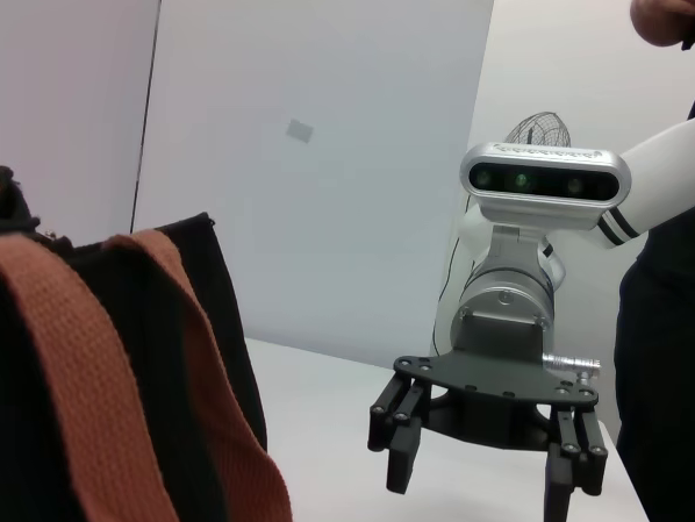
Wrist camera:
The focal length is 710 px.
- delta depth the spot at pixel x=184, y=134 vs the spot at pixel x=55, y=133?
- Looks like 16 cm.
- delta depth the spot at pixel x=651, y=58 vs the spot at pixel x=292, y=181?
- Looks like 95 cm.
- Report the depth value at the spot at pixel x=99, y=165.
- 82 cm or so.
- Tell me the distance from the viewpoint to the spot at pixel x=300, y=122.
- 87 cm or so.
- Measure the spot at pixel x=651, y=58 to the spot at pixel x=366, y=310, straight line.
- About 134 cm.
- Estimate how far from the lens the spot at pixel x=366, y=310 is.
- Looks like 89 cm.
